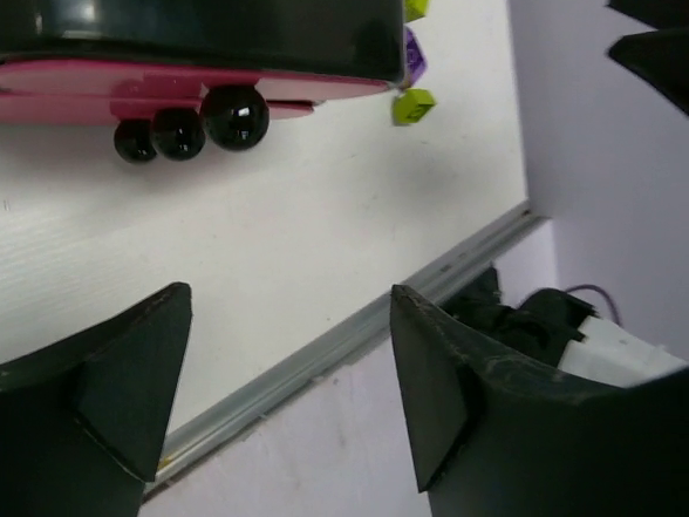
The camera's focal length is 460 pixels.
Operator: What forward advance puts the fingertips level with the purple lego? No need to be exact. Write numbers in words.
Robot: thirty-seven centimetres
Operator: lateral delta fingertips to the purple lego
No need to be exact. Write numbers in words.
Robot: right twelve centimetres
